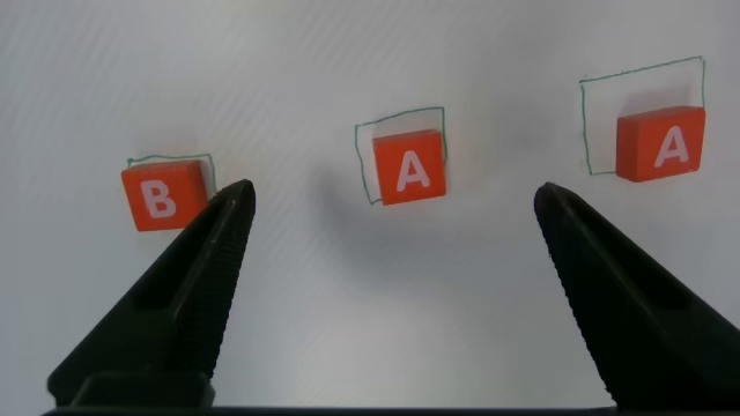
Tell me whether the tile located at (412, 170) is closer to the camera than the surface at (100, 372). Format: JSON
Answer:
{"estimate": false}
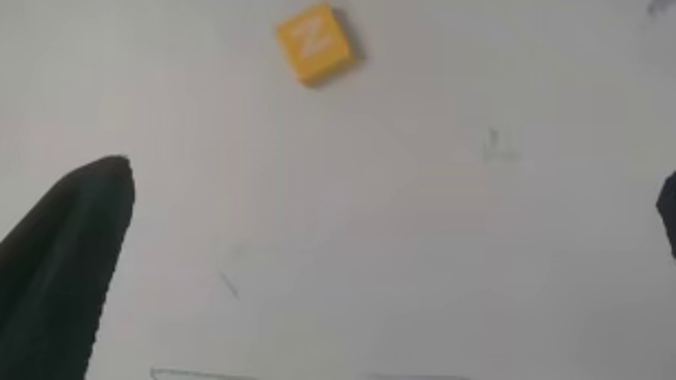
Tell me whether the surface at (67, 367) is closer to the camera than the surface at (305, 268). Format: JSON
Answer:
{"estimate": true}
